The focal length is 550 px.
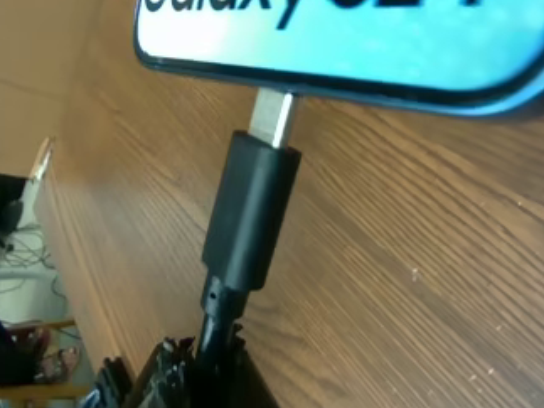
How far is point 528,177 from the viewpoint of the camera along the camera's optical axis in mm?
293

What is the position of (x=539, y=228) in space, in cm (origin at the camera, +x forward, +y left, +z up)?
(28.7, -13.2, -1.2)

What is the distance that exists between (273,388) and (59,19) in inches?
23.42

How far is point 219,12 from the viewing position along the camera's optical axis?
7.6cm

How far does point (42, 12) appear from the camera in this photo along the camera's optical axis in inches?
28.15

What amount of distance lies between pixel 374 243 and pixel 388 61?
0.311 metres

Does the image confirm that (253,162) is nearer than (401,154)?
Yes

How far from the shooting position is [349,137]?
0.383 metres

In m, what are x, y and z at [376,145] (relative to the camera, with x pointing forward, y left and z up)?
(0.366, -0.068, 0.039)

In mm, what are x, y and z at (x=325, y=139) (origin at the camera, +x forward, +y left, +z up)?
(399, -38, 47)

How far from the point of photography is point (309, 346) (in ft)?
1.281

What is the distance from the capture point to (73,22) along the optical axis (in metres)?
0.750

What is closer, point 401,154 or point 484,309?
point 484,309

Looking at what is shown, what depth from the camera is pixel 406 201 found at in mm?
345

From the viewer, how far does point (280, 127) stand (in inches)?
3.14

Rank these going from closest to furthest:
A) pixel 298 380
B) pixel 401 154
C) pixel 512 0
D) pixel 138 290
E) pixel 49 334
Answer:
pixel 512 0 → pixel 401 154 → pixel 298 380 → pixel 138 290 → pixel 49 334

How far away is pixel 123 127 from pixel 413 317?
1.427 ft

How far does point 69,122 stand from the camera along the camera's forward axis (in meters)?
0.780

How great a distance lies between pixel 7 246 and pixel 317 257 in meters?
3.191

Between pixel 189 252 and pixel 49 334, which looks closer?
pixel 189 252

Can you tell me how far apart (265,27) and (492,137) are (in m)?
0.269

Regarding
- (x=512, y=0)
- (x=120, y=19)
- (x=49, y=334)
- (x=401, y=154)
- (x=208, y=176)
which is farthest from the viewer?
(x=49, y=334)

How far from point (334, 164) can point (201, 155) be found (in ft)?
0.548
